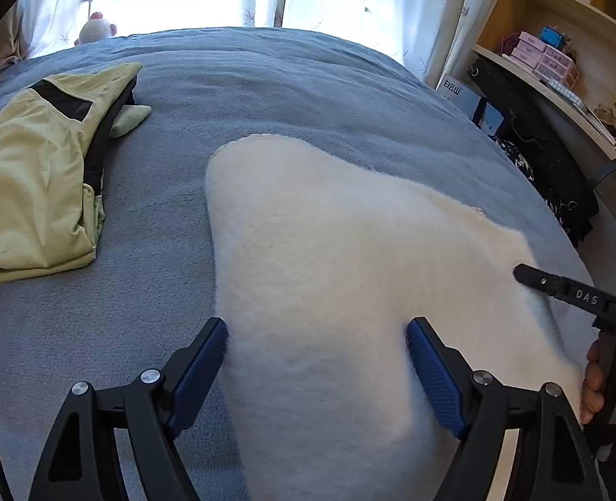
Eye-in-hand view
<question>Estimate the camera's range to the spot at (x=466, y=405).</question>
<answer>2.4 in</answer>
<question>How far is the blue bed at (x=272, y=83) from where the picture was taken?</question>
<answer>15.3 in</answer>
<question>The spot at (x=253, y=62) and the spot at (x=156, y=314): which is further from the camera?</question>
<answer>the spot at (x=253, y=62)</answer>
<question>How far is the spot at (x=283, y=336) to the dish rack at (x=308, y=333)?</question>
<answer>No dish rack in view, so I can't say.</answer>
